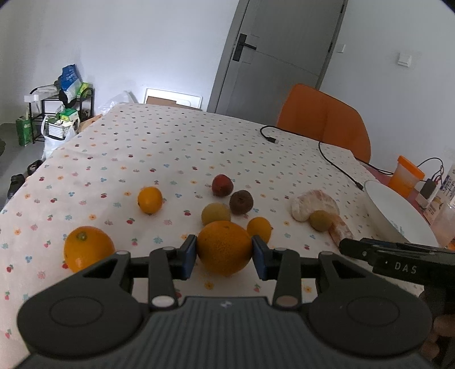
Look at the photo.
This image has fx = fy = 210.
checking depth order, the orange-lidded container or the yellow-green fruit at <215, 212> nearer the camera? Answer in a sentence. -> The yellow-green fruit is closer.
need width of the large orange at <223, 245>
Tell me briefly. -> 36 millimeters or so.
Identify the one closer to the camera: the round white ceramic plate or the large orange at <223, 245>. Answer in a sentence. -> It looks like the large orange is nearer.
